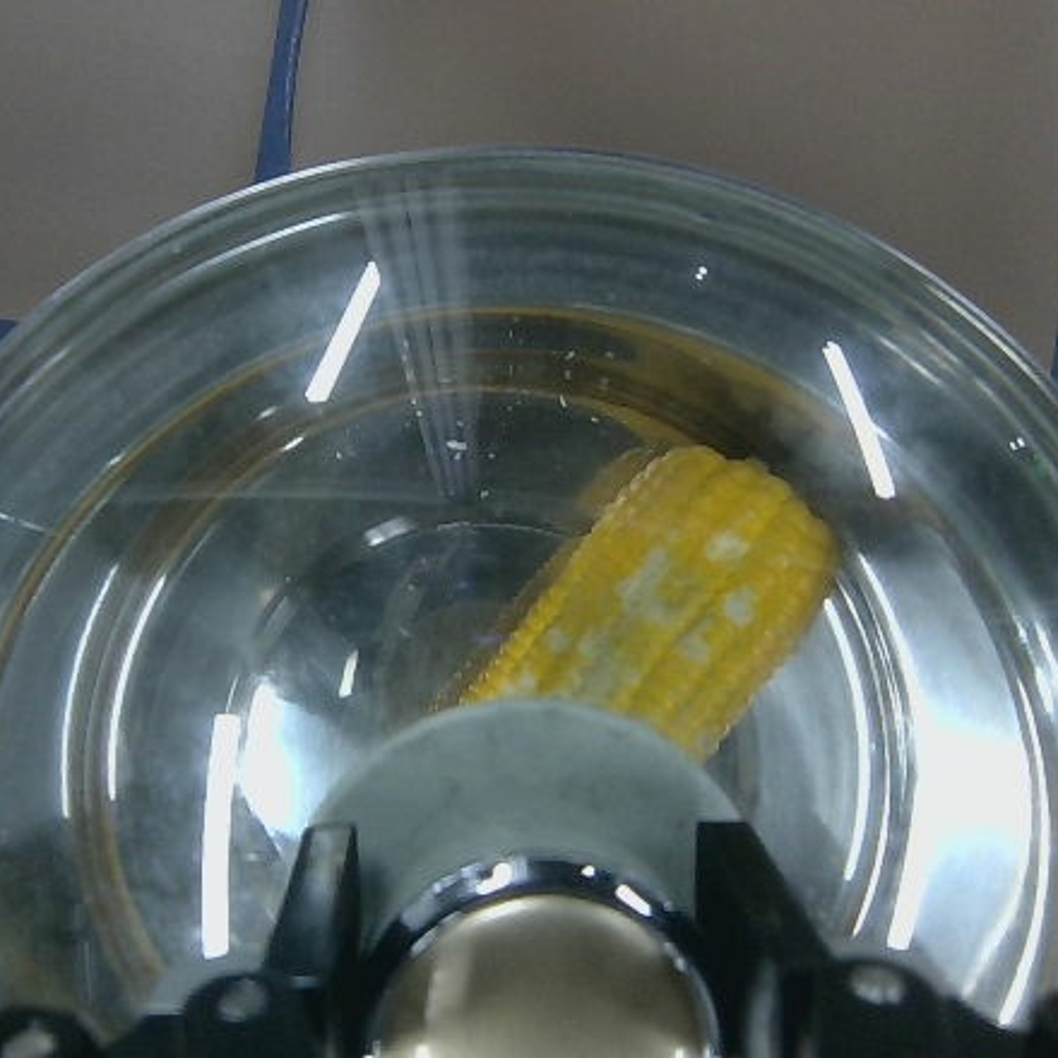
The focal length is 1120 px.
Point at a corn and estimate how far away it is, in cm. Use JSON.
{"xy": [696, 583], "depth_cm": 23.1}
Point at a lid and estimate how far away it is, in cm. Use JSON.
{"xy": [200, 542], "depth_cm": 24.7}
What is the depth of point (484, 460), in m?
0.26
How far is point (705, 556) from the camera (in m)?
0.23
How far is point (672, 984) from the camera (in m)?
0.13
